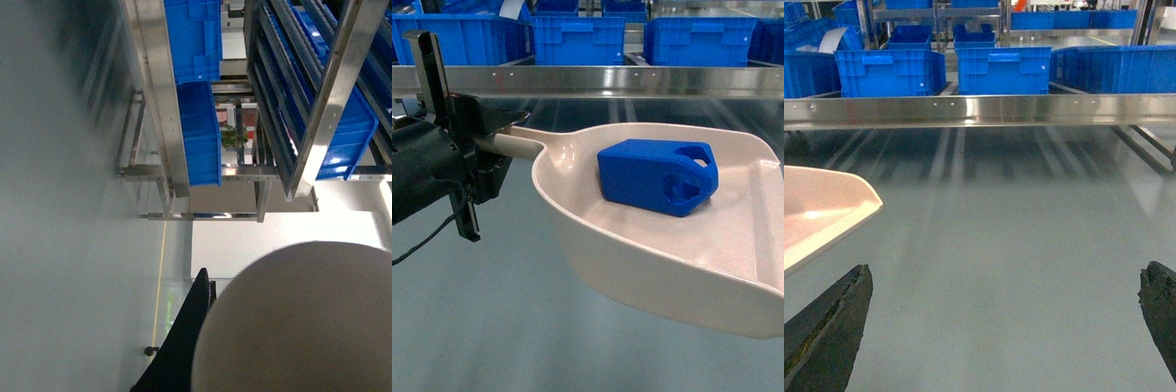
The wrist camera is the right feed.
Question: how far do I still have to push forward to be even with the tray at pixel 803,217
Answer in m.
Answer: 0.167

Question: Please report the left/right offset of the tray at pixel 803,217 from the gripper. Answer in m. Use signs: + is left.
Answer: 0.163

